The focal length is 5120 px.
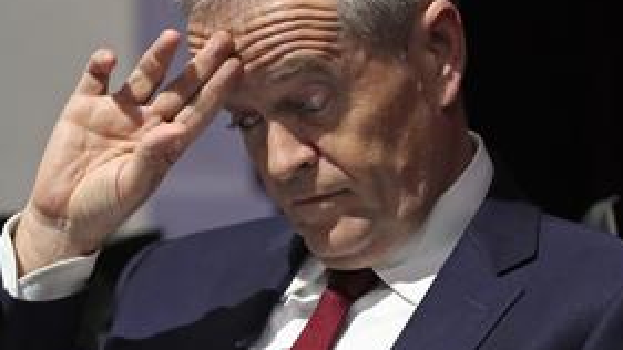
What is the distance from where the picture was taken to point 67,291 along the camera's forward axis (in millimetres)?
6060

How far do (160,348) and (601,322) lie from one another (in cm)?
83

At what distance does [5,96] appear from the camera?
1073 centimetres

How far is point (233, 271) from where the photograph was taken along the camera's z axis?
6.32 meters

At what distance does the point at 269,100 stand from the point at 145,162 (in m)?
0.18

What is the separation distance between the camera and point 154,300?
6.35 metres

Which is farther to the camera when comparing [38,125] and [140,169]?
[38,125]

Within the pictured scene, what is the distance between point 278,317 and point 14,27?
4.61 m

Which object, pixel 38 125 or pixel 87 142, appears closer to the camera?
pixel 87 142

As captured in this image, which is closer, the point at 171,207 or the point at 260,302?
the point at 260,302

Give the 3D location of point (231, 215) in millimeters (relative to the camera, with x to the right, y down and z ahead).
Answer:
(-156, 80, 10016)

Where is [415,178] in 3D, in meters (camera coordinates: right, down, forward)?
(0.12, 0.00, 5.94)

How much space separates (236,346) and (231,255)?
327 millimetres

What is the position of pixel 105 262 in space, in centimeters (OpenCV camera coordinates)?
(-33, 14, 818)

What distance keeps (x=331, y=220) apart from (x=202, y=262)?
58 cm

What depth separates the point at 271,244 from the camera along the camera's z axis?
6.37 m

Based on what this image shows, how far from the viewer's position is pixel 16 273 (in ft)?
19.8

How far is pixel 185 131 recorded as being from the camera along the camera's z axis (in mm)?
5944

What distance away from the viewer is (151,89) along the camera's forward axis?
6.06 meters

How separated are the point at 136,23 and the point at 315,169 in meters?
4.50

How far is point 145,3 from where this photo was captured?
1031 centimetres
